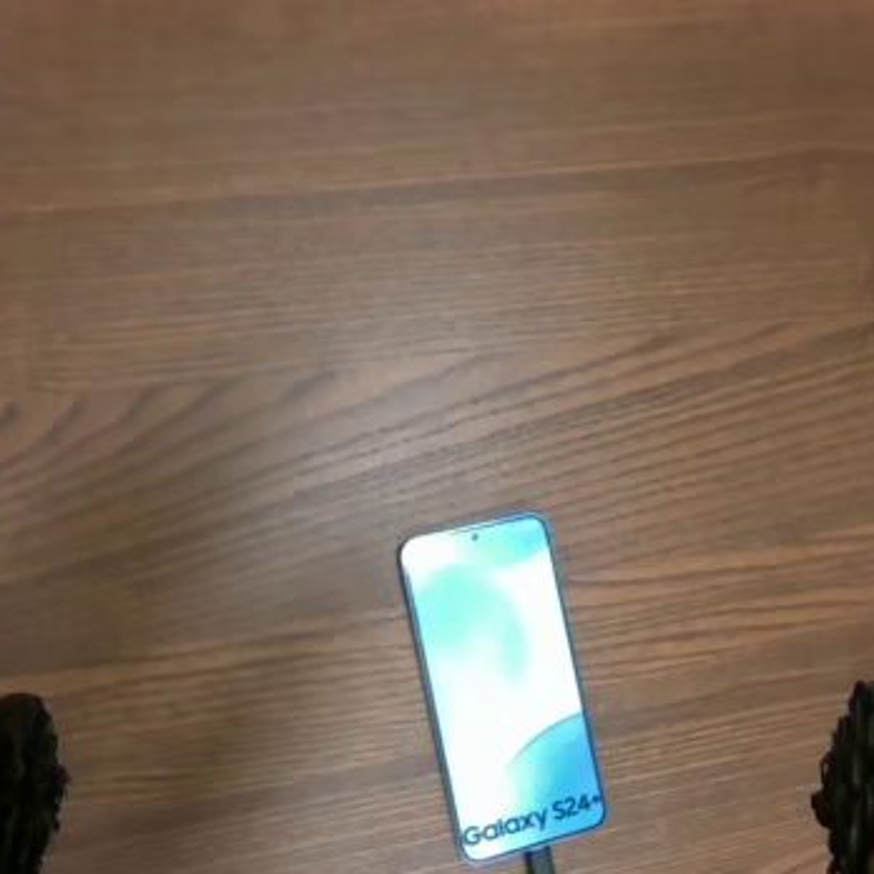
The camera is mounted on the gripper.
Looking at the phone, how wide is it? (in inches) A rough figure will do.
Answer:
3
